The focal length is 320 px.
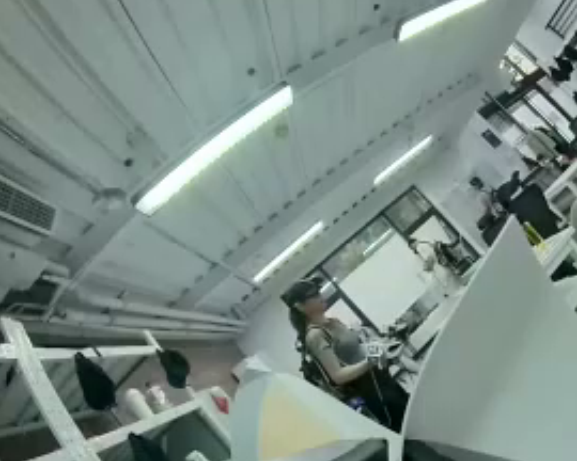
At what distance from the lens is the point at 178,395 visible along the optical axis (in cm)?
188.3

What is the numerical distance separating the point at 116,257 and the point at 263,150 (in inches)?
63.94

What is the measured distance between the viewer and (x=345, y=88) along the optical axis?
10.280 ft

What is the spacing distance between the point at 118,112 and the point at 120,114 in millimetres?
22

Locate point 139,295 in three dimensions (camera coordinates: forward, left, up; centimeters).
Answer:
(356.6, 164.7, -66.3)

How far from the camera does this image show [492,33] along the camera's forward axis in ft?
11.988

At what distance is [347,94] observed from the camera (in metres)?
3.238

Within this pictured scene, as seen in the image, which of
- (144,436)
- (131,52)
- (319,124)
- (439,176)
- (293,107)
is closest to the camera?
(144,436)

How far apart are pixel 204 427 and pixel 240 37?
2452mm

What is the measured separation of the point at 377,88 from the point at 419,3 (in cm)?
101.8

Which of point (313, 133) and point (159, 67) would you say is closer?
point (159, 67)

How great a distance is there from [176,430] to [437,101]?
505.7 cm

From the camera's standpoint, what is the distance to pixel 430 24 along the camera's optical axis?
235.7 cm

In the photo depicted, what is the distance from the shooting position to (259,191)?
369.3 centimetres

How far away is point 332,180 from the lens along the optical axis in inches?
171.82

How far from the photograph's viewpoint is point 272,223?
4319 mm

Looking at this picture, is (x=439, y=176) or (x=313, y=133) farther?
(x=439, y=176)

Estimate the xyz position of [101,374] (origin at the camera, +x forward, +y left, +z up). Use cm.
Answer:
(131.3, 84.1, -57.8)

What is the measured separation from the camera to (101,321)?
257.8 centimetres

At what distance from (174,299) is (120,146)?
247.6 centimetres

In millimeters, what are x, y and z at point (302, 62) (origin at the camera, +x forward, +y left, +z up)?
(2579, -57, 1357)

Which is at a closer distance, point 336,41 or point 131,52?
point 131,52

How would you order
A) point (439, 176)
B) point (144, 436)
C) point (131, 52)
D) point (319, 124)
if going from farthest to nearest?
point (439, 176) > point (319, 124) > point (131, 52) > point (144, 436)
